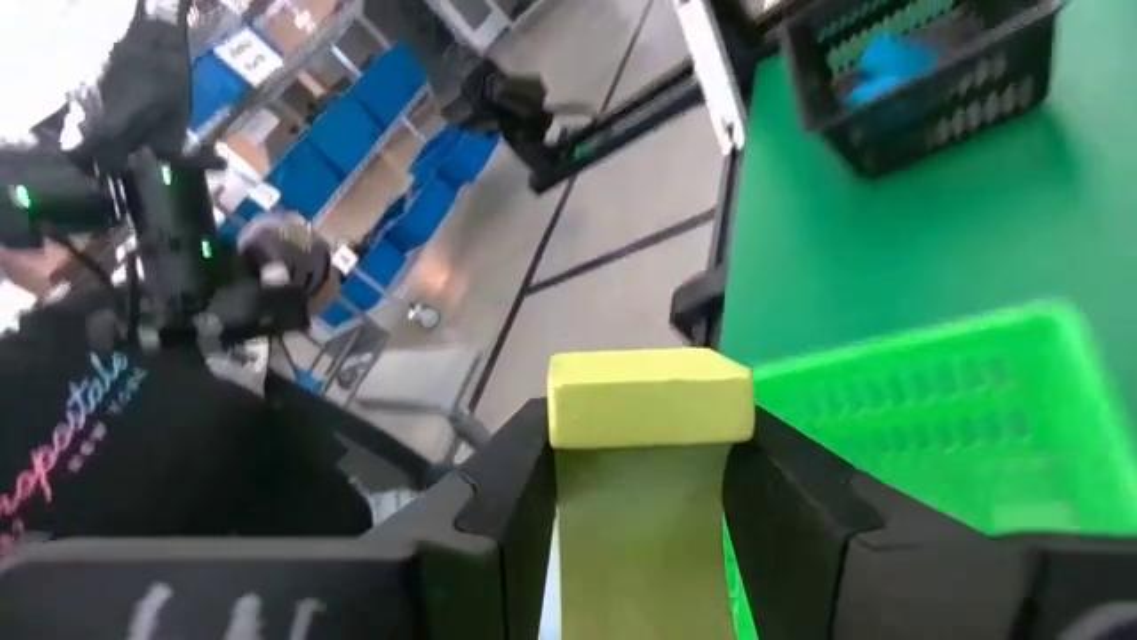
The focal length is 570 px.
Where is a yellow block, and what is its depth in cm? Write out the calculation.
Pixel: (652, 397)
Opposite edges: (549, 402), (752, 394)
Size in pixels = sqrt((752 - 549)**2 + (402 - 394)**2) = 203 px
Physical size ~ 3.1 cm
Distance from the camera = focal length * physical size / size in pixels = 570 * 3.1 / 203 = 8.7 cm
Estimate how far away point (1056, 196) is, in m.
0.244
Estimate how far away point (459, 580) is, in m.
0.048
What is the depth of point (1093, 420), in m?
0.140
